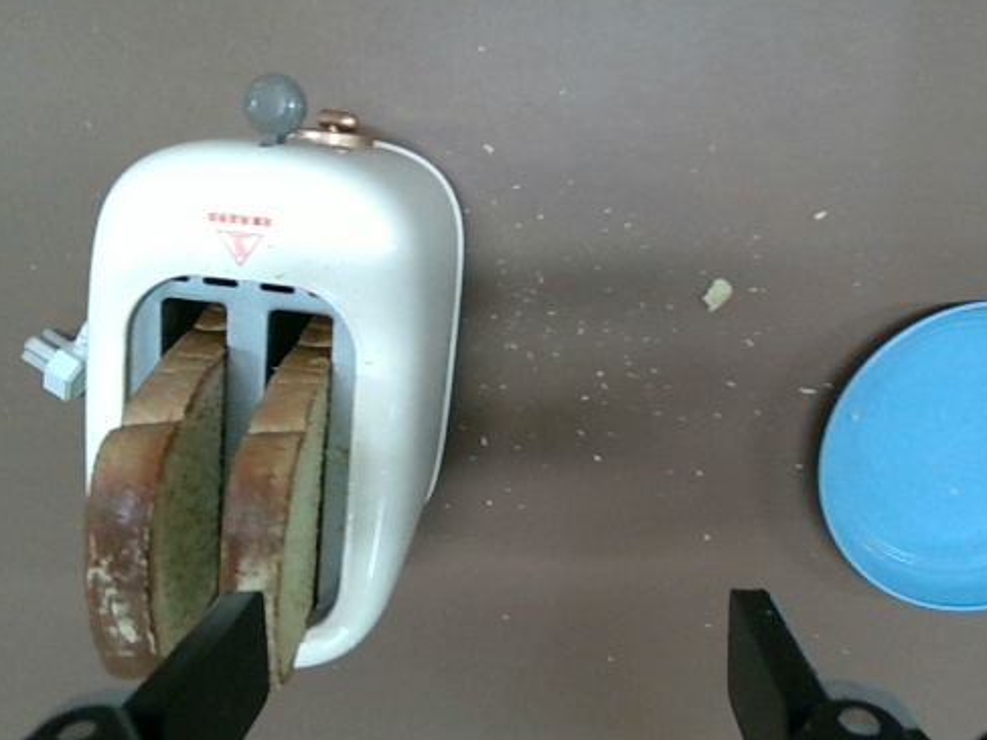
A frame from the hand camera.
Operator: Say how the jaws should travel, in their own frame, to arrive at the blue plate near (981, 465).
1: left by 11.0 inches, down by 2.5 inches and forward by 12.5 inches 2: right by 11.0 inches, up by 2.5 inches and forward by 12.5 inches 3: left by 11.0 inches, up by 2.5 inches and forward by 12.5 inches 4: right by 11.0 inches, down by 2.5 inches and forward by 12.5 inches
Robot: 4
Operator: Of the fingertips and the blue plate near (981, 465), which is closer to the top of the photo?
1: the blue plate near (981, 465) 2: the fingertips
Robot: 1
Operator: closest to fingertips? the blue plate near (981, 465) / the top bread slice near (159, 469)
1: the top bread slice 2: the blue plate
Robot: 1
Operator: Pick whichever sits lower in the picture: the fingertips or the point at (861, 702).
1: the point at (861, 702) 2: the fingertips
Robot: 1
